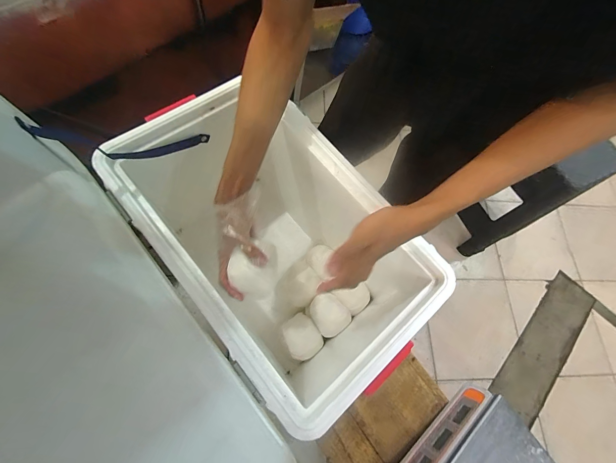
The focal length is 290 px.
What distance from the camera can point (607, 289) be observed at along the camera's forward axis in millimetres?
1428

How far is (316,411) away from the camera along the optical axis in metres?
0.36

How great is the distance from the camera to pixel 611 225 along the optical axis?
1.60 meters

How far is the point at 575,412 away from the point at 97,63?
7.796 feet

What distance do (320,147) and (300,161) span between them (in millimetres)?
70

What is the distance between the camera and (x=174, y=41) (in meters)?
1.46

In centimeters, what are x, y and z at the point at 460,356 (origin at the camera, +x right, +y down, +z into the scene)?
(63.3, 51.6, 121.0)

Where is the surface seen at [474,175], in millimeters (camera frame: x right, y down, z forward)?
(183, -61, 321)

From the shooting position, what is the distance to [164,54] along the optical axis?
1.45 metres

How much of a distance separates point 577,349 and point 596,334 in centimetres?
12.8

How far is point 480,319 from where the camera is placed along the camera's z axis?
1290 mm

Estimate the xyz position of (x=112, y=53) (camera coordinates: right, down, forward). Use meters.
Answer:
(-0.809, -0.736, 1.208)

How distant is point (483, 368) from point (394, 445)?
0.76 meters

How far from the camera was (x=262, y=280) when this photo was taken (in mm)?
444

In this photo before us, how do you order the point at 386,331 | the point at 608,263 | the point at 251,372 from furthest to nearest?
1. the point at 608,263
2. the point at 386,331
3. the point at 251,372

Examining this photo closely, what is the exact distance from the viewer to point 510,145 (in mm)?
316

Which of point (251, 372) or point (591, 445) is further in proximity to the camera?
point (591, 445)

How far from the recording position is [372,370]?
0.38 m

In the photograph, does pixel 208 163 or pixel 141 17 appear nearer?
pixel 208 163

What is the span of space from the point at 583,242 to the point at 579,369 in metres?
0.66

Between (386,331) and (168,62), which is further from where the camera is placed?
(168,62)

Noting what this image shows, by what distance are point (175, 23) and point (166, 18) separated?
0.05 m

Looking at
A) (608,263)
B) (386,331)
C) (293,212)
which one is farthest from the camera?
(608,263)
